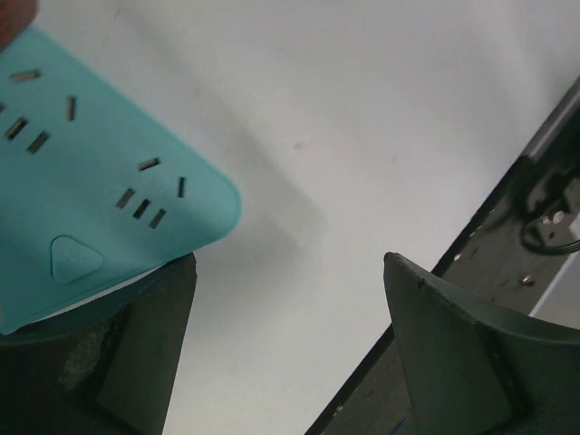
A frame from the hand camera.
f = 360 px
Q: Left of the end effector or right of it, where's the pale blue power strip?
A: It's left for the pale blue power strip.
